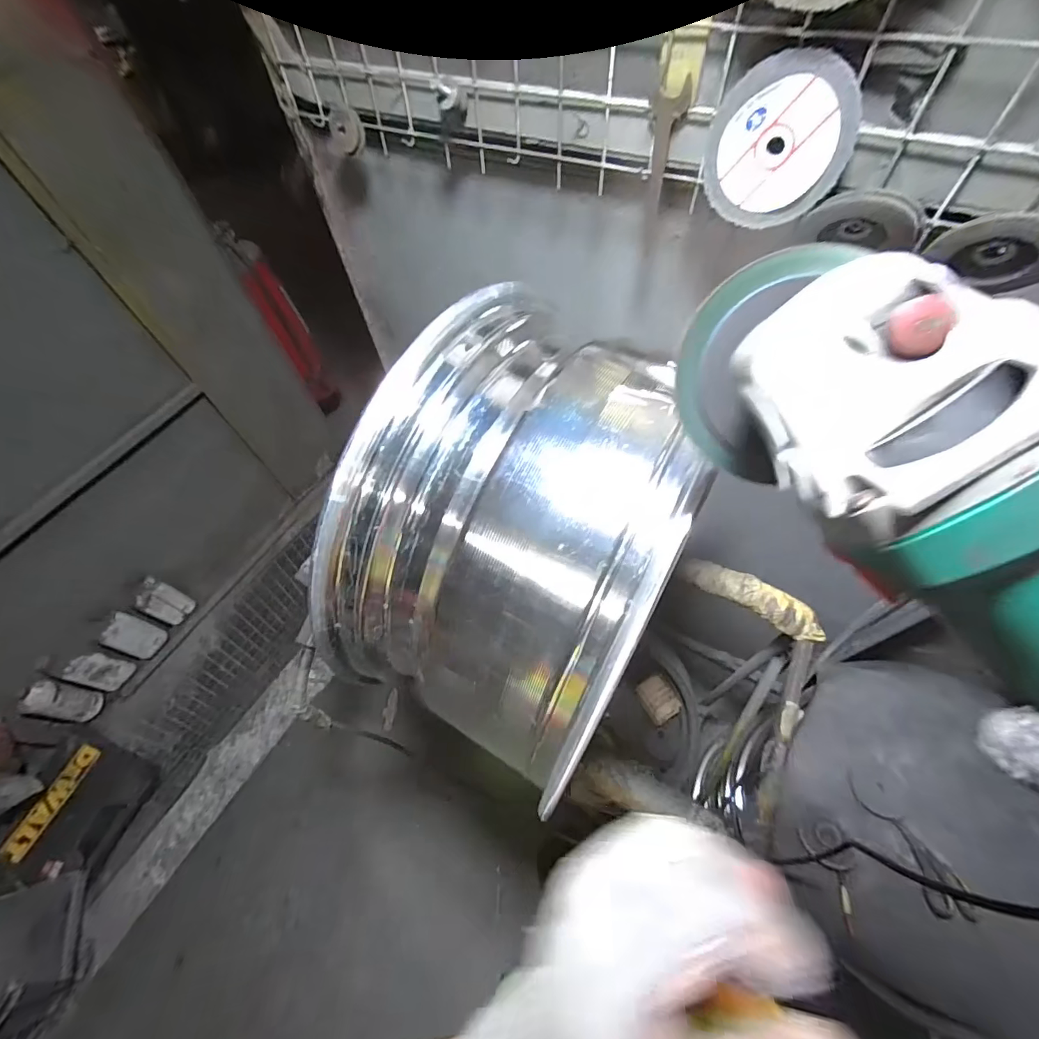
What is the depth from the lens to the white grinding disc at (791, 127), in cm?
41.0
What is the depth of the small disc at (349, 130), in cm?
62.5
